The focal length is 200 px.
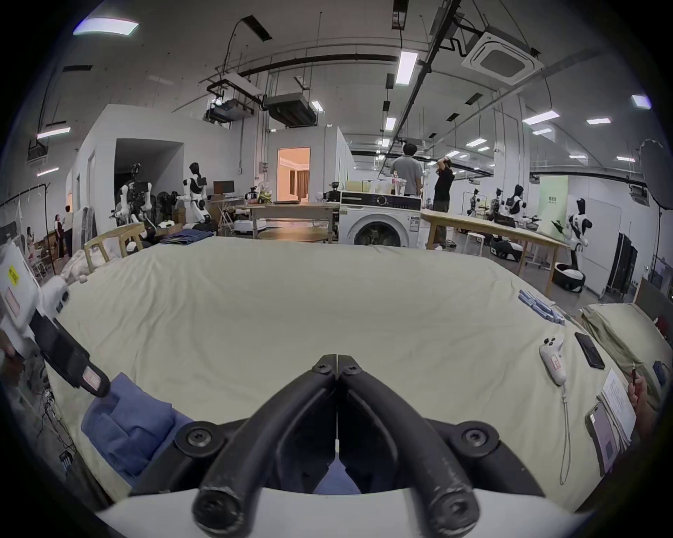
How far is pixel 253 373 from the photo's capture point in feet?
0.82

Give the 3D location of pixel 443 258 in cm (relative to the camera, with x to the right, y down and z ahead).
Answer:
(50.4, -5.1, 85.3)

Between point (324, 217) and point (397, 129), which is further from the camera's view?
point (397, 129)

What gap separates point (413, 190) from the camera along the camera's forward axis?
275.5cm

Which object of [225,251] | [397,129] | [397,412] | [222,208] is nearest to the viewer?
[397,412]

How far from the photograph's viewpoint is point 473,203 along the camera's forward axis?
507.0 cm

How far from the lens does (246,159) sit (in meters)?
5.18

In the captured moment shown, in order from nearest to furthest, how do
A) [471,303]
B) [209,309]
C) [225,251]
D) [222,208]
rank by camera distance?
[209,309] → [471,303] → [225,251] → [222,208]

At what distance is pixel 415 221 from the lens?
132.1 centimetres

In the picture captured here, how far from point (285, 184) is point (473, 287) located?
6.93 meters

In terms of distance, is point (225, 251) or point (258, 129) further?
point (258, 129)

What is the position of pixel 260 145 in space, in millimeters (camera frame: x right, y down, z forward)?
(-2421, -3964, 5269)

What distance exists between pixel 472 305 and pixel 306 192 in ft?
22.13

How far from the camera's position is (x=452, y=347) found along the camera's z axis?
312 millimetres

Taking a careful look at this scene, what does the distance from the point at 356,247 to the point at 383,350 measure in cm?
71.1

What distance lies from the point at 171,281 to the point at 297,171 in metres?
6.65

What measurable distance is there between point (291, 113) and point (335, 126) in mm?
1591

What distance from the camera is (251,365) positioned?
26.3 centimetres

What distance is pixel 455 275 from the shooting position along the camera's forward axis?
654mm

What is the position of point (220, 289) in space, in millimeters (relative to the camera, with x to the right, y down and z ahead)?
(-312, 53, 477)

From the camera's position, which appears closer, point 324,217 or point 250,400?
point 250,400

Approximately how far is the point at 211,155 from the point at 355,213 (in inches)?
213.34

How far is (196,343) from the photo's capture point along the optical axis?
0.28 m
